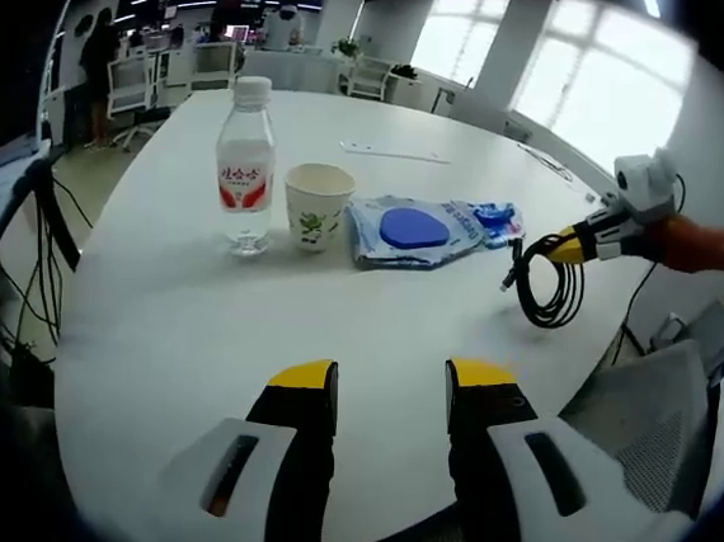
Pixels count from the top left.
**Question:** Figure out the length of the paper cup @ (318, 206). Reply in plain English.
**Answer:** The estimate for the length of the paper cup @ (318, 206) is 0.095 m.

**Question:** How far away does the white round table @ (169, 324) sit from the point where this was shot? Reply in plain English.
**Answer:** The picture puts the white round table @ (169, 324) at a depth of 0.167 m.

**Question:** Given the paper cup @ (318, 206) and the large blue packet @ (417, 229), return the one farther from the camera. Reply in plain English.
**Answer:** Of the paper cup @ (318, 206) and the large blue packet @ (417, 229), the more remote from the camera is the large blue packet.

